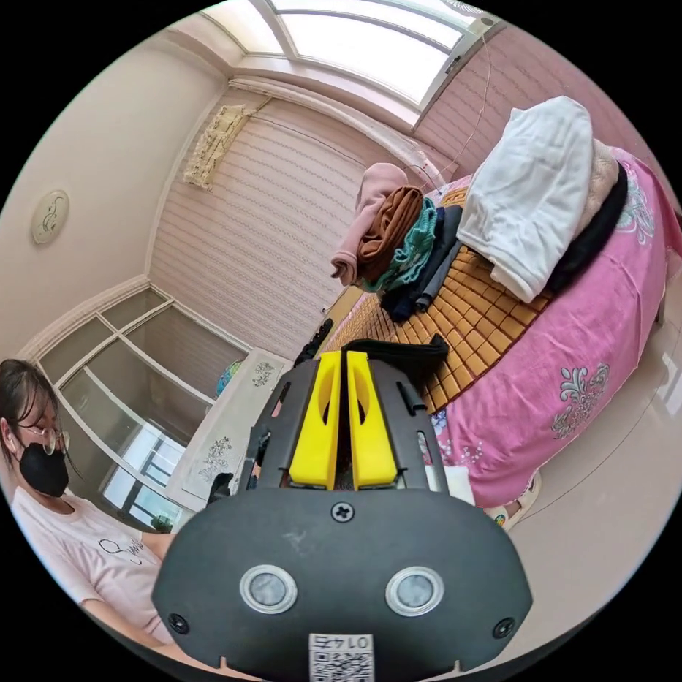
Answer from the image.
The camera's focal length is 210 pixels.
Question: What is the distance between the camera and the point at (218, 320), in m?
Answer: Roughly 2.489 metres.

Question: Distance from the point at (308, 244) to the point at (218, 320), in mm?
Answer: Roughly 1549 millimetres.

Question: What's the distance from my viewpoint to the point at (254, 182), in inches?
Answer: Roughly 67.1 inches.

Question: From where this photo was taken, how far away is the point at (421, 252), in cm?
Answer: Roughly 50.0 centimetres.

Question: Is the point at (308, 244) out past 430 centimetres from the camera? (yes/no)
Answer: No.

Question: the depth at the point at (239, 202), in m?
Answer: Roughly 1.801 metres.

